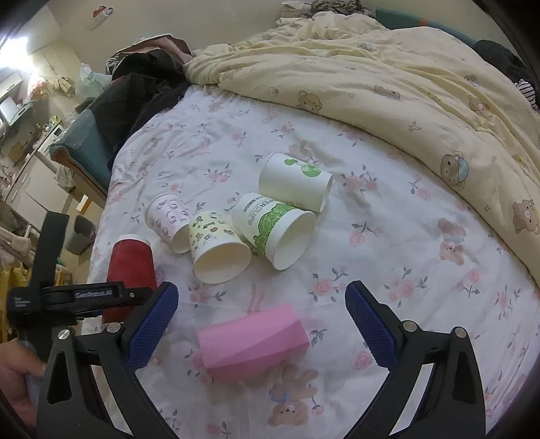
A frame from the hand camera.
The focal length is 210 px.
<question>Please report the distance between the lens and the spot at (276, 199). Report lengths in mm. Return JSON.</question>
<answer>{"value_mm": 250}</answer>
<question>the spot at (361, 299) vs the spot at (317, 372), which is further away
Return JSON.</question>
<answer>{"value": "spot at (317, 372)"}</answer>
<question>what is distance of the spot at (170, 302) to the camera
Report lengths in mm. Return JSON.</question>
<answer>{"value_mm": 101}</answer>
